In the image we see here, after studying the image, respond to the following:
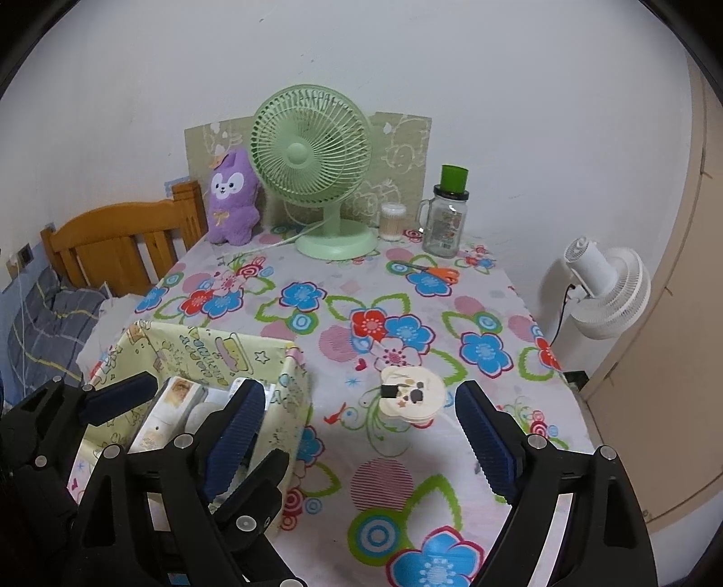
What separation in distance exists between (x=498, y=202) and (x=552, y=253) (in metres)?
0.259

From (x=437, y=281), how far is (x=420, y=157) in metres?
0.304

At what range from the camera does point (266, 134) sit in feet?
1.164

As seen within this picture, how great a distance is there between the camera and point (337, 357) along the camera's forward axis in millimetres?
336

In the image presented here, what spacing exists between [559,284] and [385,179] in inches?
25.61

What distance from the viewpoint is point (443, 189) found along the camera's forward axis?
1.565 ft

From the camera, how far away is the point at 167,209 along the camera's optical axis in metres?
0.569

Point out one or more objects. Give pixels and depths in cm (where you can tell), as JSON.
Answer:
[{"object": "purple plush", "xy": [233, 203], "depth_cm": 52.1}, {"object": "cotton swab jar", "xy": [392, 221], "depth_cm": 57.3}, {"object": "wooden headboard", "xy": [118, 244]}, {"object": "white fan", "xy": [606, 289]}, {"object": "green desk fan", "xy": [316, 172], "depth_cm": 38.2}]

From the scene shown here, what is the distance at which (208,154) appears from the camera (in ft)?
1.739

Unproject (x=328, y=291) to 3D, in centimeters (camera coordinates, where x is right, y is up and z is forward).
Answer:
(-4.9, 2.8, 44.1)

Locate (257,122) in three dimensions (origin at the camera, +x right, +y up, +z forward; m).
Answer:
(-0.166, 0.305, 0.357)

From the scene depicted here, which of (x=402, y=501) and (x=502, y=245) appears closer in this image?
(x=402, y=501)

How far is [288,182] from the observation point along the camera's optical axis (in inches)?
15.84

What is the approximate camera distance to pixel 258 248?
559 millimetres

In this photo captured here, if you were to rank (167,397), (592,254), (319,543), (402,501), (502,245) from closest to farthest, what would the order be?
(319,543), (402,501), (167,397), (592,254), (502,245)

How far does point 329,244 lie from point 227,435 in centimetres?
47.6

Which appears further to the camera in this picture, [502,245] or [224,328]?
[502,245]

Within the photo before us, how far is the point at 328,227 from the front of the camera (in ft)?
1.786
